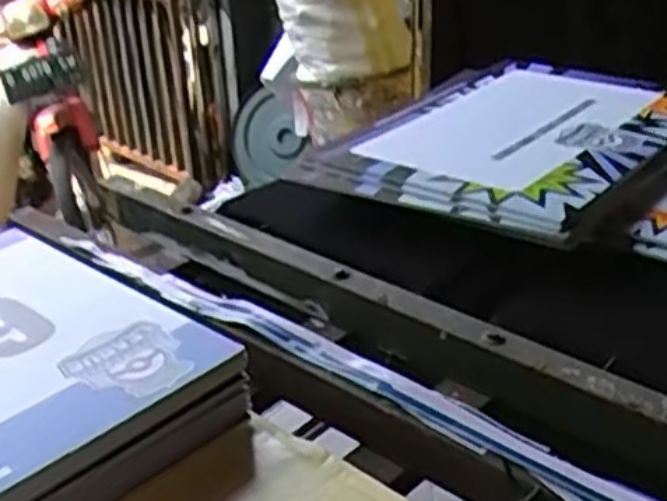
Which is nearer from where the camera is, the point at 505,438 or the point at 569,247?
the point at 505,438

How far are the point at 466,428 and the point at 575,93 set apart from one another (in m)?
0.84

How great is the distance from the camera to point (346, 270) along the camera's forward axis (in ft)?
3.39

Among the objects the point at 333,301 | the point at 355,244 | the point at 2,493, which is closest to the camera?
the point at 2,493

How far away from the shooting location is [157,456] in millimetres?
780

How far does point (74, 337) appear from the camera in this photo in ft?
2.88

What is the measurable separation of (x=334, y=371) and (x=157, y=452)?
0.18 m

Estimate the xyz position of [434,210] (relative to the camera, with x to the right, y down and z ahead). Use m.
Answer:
(0.123, -0.049, 1.099)

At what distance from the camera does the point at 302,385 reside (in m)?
0.87

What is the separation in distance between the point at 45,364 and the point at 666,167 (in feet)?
2.83

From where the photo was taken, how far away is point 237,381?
83.5 cm

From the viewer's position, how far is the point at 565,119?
1.37 m

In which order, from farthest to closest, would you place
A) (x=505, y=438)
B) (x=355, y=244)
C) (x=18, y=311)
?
(x=355, y=244) → (x=18, y=311) → (x=505, y=438)

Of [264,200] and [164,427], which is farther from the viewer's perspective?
[264,200]

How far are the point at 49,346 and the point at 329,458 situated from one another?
0.949 ft

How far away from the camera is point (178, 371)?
81.2 cm

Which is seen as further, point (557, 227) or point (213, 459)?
point (557, 227)

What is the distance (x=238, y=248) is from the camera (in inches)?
44.45

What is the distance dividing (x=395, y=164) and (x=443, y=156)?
0.274ft

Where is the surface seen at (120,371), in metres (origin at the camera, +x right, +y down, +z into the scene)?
(-0.192, 0.109, 0.823)

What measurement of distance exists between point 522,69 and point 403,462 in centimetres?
99.0

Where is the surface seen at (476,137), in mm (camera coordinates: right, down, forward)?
(212, -167, 1333)

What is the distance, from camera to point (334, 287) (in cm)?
103.3
